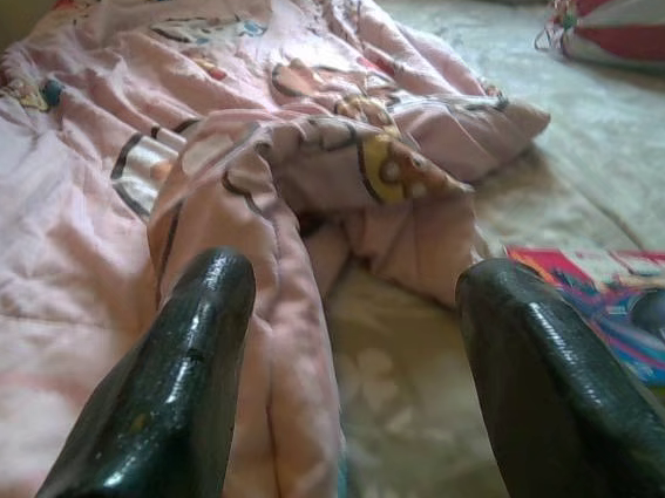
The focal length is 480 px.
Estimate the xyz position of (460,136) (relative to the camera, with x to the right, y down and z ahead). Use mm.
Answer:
(114, -101, 421)

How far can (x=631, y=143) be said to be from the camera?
23.11 inches

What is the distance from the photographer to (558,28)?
86.4cm

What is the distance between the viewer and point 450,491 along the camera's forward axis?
0.238 metres

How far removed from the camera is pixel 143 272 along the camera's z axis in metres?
0.301

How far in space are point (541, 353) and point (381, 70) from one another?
2.259ft

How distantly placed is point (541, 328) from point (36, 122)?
19.89 inches

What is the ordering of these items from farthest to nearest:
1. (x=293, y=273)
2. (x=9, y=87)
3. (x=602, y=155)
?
(x=602, y=155) > (x=9, y=87) > (x=293, y=273)

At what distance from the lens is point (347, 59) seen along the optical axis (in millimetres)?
713

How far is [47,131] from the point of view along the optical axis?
1.397ft

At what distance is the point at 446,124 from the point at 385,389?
24.9 centimetres

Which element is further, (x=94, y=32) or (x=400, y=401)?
(x=94, y=32)

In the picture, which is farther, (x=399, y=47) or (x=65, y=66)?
(x=399, y=47)

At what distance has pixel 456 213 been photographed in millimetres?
314

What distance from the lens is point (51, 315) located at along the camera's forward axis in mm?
267

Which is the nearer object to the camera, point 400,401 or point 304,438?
point 304,438

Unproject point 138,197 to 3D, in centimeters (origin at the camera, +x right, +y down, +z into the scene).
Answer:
(-15.8, -4.2, 37.9)

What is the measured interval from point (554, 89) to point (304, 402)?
71.2 centimetres

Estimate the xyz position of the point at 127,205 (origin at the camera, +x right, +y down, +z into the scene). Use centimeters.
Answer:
(-16.3, -3.5, 36.8)

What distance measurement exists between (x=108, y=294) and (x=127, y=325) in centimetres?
2.7

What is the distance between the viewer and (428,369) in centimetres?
28.0

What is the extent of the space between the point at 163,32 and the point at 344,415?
691mm

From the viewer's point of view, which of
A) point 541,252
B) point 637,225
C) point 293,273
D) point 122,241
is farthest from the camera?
point 637,225
